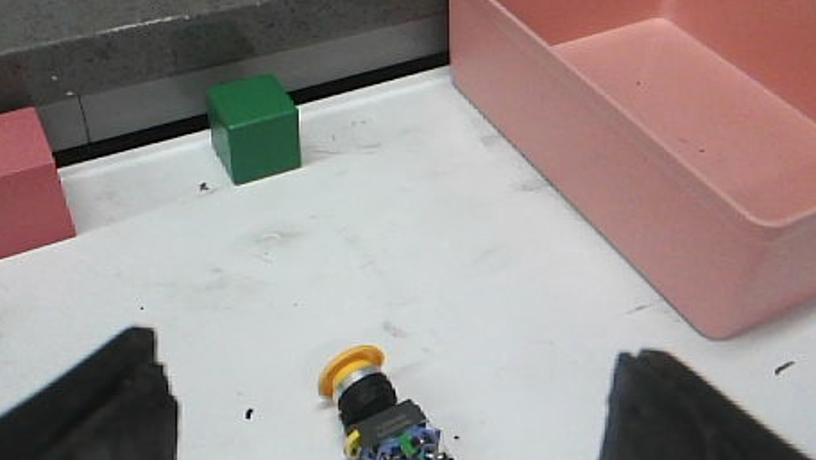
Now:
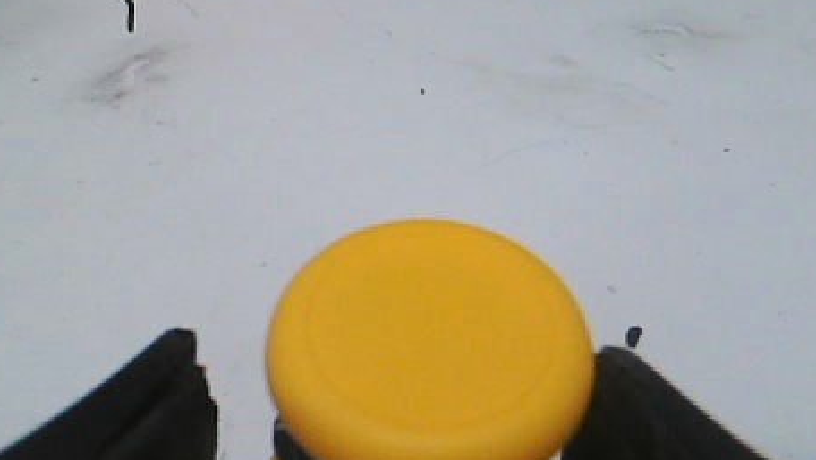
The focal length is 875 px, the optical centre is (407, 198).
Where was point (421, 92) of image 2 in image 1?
[141, 308]
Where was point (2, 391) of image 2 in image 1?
out of view
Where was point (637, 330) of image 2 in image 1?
[251, 410]
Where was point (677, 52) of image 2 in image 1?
[274, 250]
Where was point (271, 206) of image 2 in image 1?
hidden
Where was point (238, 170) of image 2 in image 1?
hidden
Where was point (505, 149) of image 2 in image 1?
[187, 332]
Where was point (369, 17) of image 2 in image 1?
[107, 266]
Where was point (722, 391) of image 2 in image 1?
[285, 427]
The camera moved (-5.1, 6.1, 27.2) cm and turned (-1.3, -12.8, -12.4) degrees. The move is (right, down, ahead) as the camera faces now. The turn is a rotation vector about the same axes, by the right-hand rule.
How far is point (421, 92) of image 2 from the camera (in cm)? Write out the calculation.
Same point in image 1: (141, 308)
Lens distortion: small
With the camera's turn undone = (141, 308) rotated by (1.3, 12.8, 12.4) degrees = (329, 247)
Parallax in y = 247 - 92 = 155 px
Pixels from centre = 247 - 198 = 49 px
Depth = (focal length * move down - pixels from centre * move ahead) / parallax = (875 * 6.1 - 49 * 27.2) / 155 = (5337.5 - 1332.8) / 155 = 4004.7 / 155 = 25.8 cm
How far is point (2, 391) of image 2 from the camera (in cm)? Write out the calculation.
Same point in image 1: out of view, so can't triangulate
Depth ~ 17.7 cm
